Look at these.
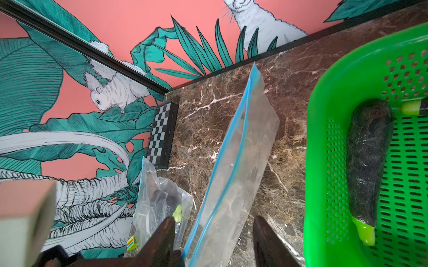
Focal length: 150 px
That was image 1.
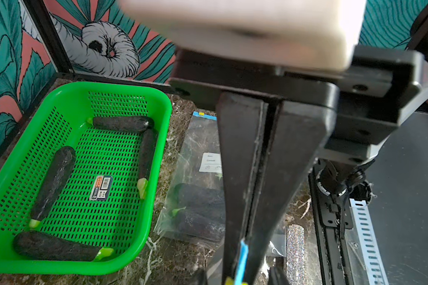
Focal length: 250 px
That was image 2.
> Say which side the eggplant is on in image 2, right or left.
left
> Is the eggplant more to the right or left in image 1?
right
